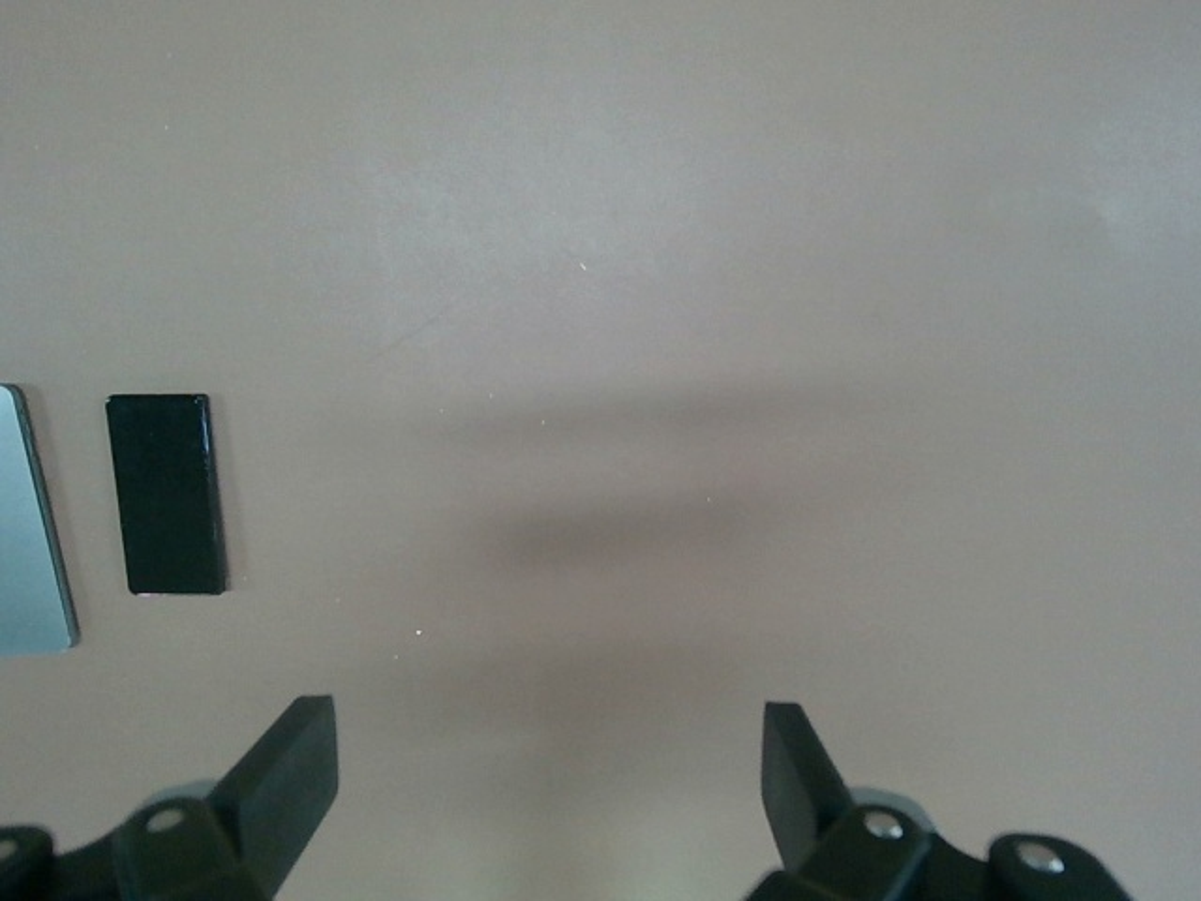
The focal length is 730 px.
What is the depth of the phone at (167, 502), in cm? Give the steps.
Physical span: about 15.6 cm
Opposite edges: (156, 394), (177, 592)
Apparent span = sqrt((177 - 156)^2 + (592 - 394)^2) = 199 px
Distance = focal length * physical span / apparent span = 730 * 15.6 / 199 = 57.2 cm
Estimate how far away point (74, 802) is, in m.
0.604
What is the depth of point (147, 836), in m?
0.105
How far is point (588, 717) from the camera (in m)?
0.607
